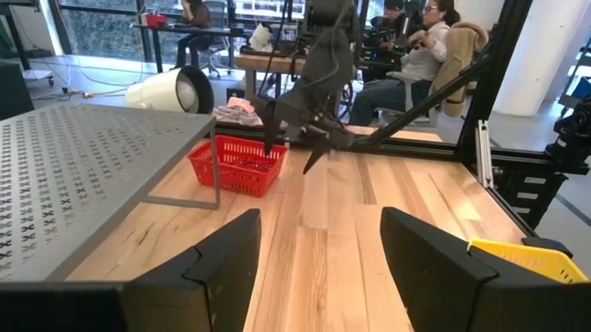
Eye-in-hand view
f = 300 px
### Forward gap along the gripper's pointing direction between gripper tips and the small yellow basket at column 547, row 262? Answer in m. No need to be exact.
0.20 m

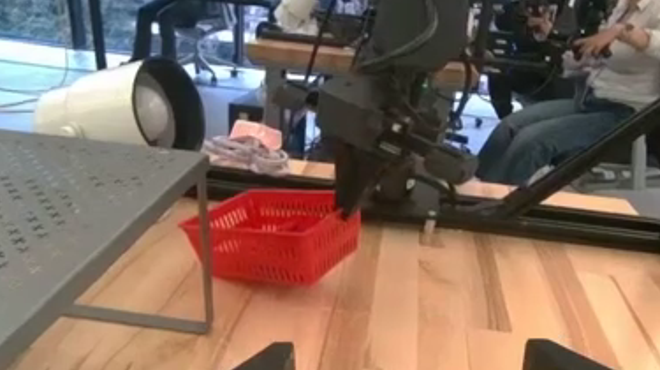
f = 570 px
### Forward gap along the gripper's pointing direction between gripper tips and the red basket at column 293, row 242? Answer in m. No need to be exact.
0.37 m

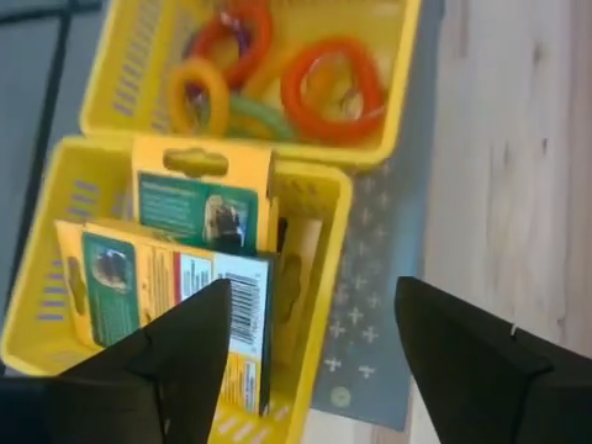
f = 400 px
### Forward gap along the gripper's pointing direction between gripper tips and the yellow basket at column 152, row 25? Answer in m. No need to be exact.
0.15 m

